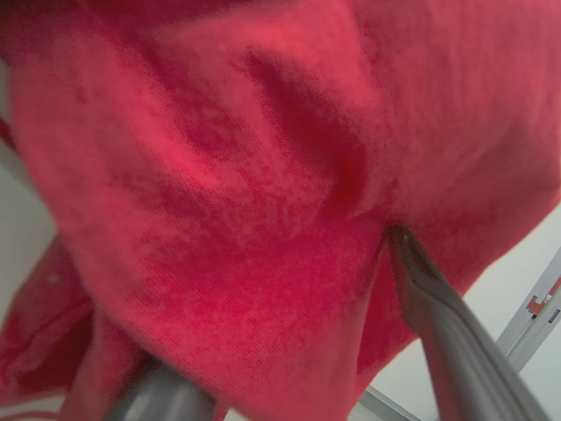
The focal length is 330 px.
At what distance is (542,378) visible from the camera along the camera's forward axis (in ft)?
2.09

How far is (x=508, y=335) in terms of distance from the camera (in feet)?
2.19

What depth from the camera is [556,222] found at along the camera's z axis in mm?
611

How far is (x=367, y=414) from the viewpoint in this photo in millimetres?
832
